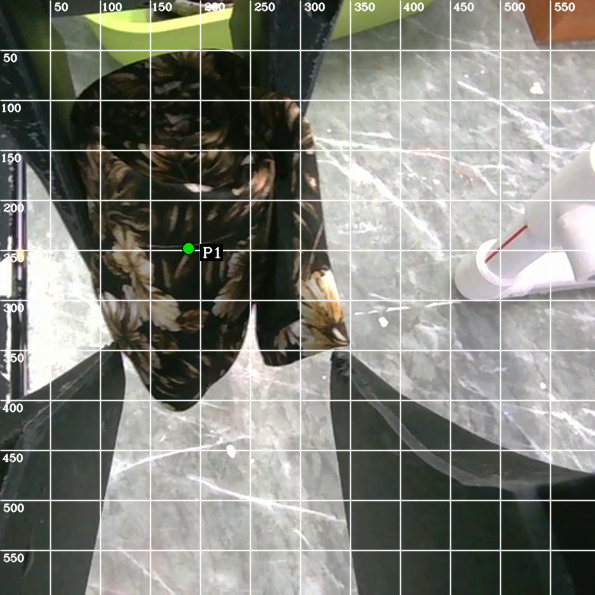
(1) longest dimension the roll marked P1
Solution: About 0.087 m, I think.
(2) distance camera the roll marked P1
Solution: Approximately 0.112 m.
